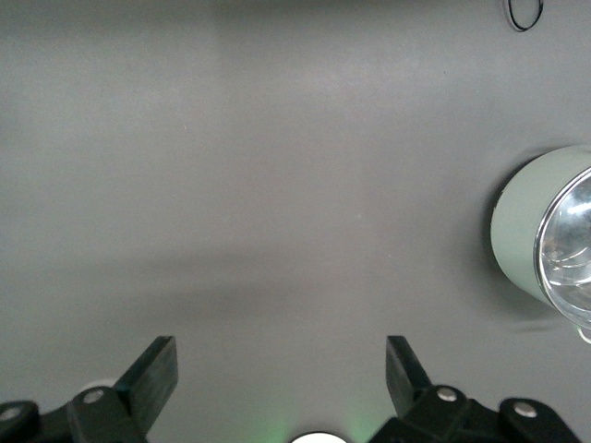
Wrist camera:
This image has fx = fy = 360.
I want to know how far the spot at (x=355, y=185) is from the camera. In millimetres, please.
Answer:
Approximately 577 mm
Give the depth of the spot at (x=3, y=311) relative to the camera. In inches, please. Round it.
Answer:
Approximately 25 in
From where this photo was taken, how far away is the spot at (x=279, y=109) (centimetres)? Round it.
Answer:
Approximately 55 cm
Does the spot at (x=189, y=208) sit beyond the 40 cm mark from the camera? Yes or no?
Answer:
Yes
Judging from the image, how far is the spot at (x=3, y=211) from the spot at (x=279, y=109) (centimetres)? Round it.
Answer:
Approximately 49 cm
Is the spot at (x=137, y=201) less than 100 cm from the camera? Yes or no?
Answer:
Yes
